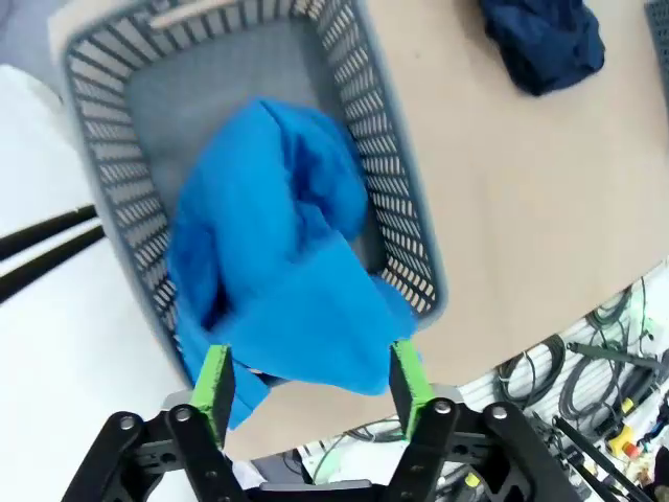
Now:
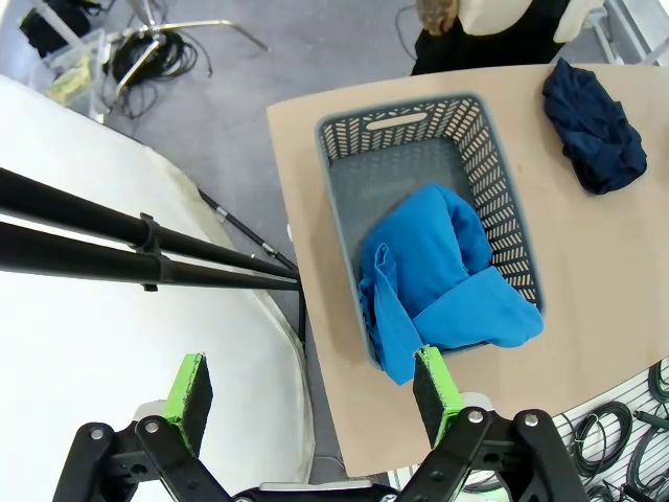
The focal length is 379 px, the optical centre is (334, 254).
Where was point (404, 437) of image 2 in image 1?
[279, 420]
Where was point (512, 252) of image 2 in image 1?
[397, 200]
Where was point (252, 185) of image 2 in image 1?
hidden
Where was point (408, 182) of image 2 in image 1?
[238, 91]
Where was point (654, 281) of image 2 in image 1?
[604, 210]
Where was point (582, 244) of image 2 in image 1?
[511, 163]
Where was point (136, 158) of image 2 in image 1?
out of view
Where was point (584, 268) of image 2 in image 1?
[512, 196]
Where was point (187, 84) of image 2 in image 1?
out of view
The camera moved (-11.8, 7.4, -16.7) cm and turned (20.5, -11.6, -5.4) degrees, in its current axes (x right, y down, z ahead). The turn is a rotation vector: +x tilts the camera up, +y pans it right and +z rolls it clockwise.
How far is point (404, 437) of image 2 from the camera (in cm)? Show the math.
Match in image 1: (279, 420)
Lens distortion: too large to triangulate
Depth ≈ 51.6 cm
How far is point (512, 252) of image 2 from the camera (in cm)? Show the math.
Match in image 1: (397, 200)
Lens distortion: too large to triangulate
Depth ≈ 45.4 cm
